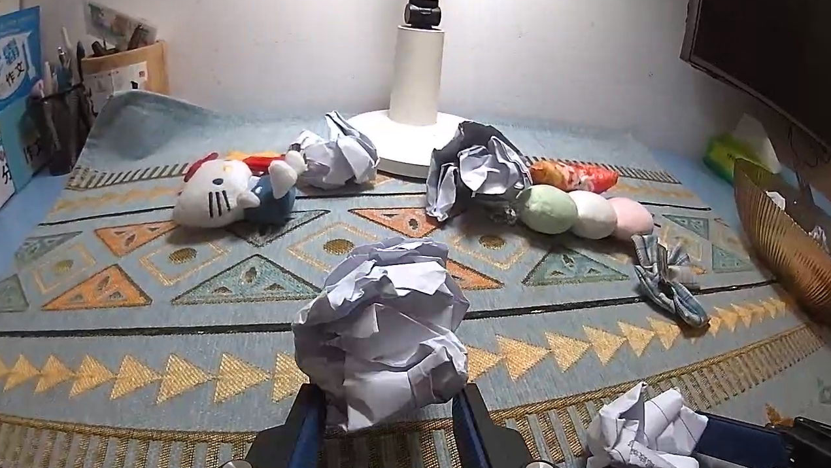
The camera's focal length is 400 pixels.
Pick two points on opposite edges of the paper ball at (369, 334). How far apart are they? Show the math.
True size ~ 5.5 cm
Edge pixels: (295, 359), (468, 302)
Size in the image = sqrt((468 - 295)**2 + (359 - 302)**2) = 182 px
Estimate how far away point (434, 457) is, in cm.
14.3
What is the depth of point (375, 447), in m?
0.146
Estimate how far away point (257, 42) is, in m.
0.354
